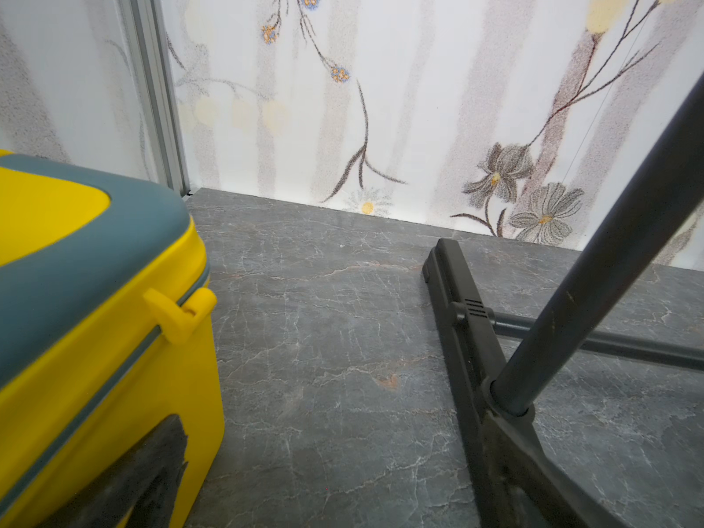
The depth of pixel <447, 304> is two hundred fifty-four millimetres.
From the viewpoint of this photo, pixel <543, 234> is four hundred eighty-eight millimetres away.
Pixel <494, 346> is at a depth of two hundred twenty-one millimetres.
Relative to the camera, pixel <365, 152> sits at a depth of four hundred forty-one millimetres.
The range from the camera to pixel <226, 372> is two hundred two millimetres.
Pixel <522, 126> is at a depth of four hundred twenty-five millimetres.
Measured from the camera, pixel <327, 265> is three hundred thirteen millimetres away.
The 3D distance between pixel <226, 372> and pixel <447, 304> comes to one hundred eighty millimetres.
